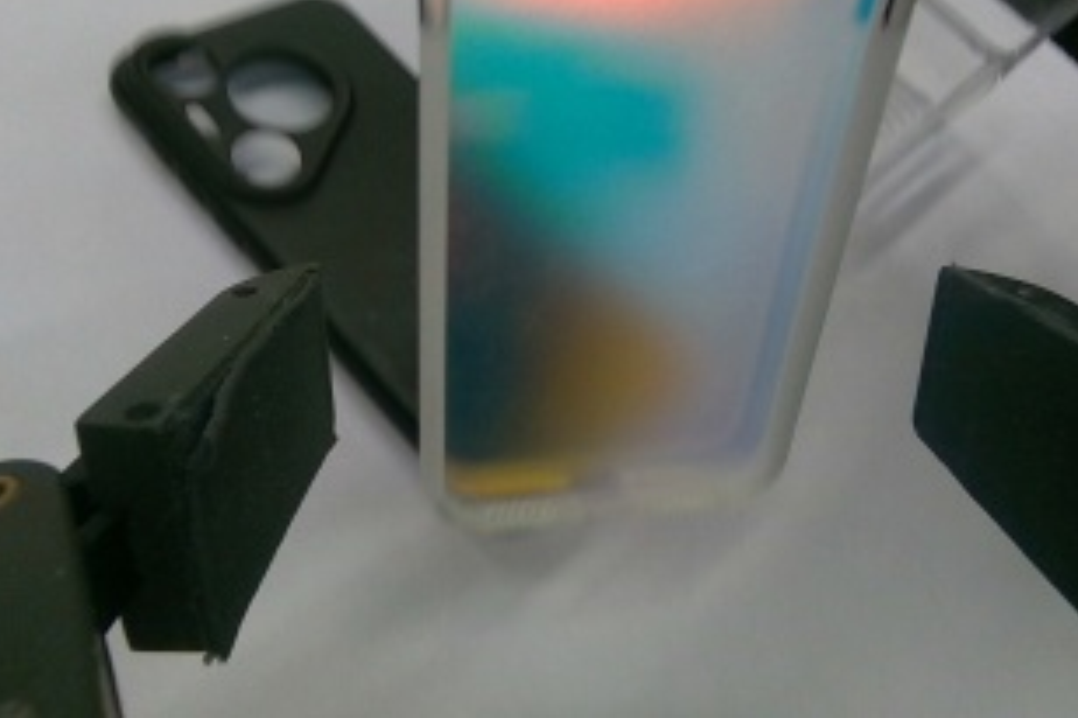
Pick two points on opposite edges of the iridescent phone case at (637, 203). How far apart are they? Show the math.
True span ≈ 7.3 cm
Opposite edges: (421, 203), (852, 203)
Span in pixels = 852 - 421 = 431 px
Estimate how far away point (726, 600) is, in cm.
19.1
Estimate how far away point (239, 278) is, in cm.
19.2
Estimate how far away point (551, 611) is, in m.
0.175
